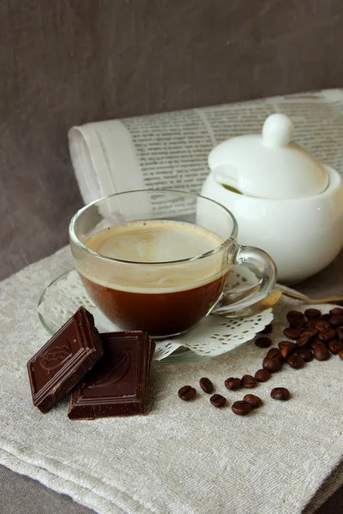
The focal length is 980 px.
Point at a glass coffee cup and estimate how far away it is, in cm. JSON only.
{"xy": [162, 259], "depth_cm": 54.9}
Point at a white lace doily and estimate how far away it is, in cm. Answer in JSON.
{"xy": [194, 339], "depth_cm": 54.7}
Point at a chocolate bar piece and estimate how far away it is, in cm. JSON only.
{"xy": [64, 360], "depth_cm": 49.7}
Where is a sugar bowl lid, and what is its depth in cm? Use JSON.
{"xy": [268, 164], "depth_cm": 59.5}
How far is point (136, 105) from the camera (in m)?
0.797
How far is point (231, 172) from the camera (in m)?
0.609
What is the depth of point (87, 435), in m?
0.480
